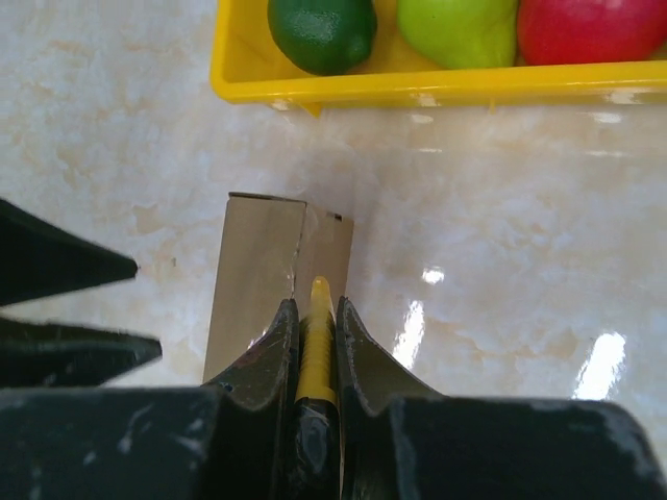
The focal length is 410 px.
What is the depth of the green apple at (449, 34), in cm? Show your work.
Real size: about 6.7 cm
Edge pixels: (402, 34), (515, 34)
Size in pixels = 515 - 402 = 113 px
Depth = focal length * real size / size in pixels = 410 * 6.7 / 113 = 24.3 cm
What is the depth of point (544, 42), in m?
0.22
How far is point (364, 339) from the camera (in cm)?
11.2
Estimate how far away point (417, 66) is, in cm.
28.8
